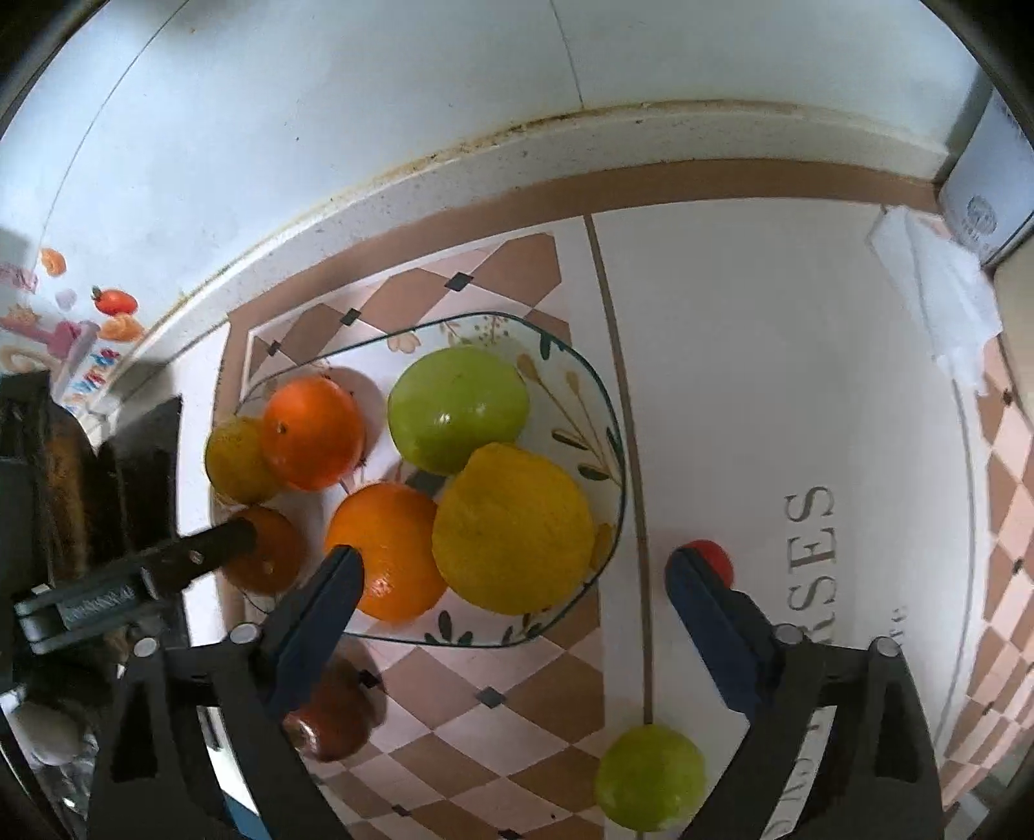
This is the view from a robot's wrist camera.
To start with the leftmost of the two items in the image, which should the arm pick up, the big round yellow lemon seen at x=511, y=541 or the small yellow lemon seen at x=238, y=470?
(A) the small yellow lemon (B) the big round yellow lemon
=> A
Measured horizontally, which is nearer the left border of the photo: the big round yellow lemon seen at x=511, y=541 or the small yellow lemon seen at x=238, y=470?
(A) the big round yellow lemon (B) the small yellow lemon
=> B
Should the photographer's focus distance for the small yellow lemon seen at x=238, y=470 be set nearer or farther compared with that for the big round yellow lemon seen at x=511, y=541?
(A) farther (B) nearer
=> A
